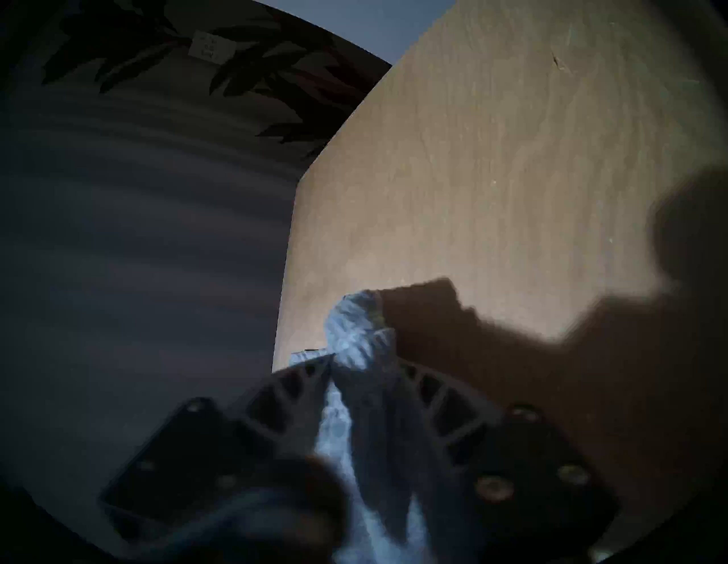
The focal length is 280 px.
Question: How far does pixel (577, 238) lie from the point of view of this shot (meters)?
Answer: 0.090m.

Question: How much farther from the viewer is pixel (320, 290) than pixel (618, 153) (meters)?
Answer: 0.213m.

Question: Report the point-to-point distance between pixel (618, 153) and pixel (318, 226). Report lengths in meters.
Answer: 0.290m.

